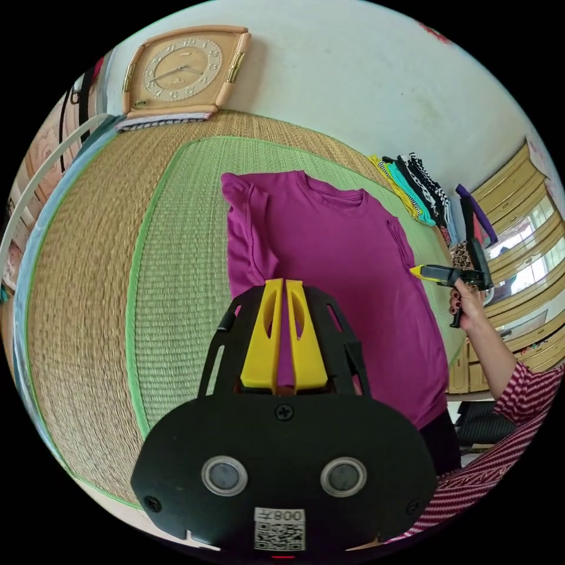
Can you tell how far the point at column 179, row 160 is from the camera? 30.3 cm
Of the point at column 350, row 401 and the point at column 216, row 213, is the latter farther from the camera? yes
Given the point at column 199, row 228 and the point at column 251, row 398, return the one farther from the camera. the point at column 199, row 228
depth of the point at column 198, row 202 28.7 cm
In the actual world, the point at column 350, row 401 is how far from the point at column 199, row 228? 32.3 cm
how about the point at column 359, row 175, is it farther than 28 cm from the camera yes
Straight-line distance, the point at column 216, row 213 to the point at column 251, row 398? 33.1 cm
